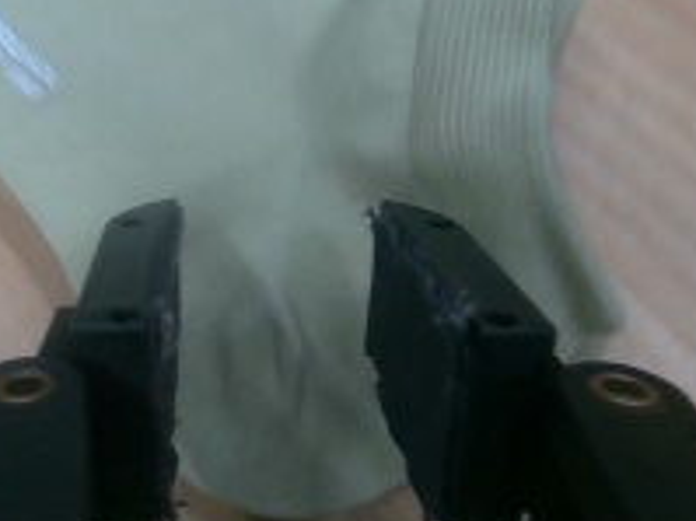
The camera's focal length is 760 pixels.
closer one? pixel 578,445 / the sock @ 162,43 pixel 578,445
Estimate the true distance between the sock @ 162,43 and the ribbed cuff @ 484,43. [cm] 4.8
What depth does the camera see the ribbed cuff @ 484,43 at? [cm] 9.5
I'd like to know the distance between pixel 208,326 and pixel 491,57. [cm] 4.8
Camera distance of pixel 134,236? [cm] 8.3
Estimate, in the real 3D scene, the distance from pixel 445,96 to pixel 578,445. [cm] 4.5
Please tell me the depth of pixel 445,96 as seen from the camera. [cm] 9.5
is pixel 491,57 closer than 12 cm to the camera
(yes/no) yes
